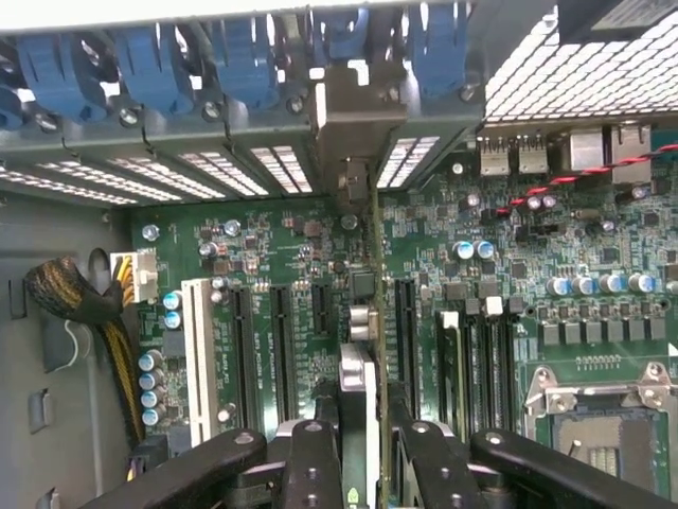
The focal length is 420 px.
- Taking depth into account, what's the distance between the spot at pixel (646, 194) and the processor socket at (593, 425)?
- 119 millimetres
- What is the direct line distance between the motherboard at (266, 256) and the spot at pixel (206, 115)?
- 116 millimetres
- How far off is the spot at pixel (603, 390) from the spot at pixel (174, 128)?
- 220 millimetres
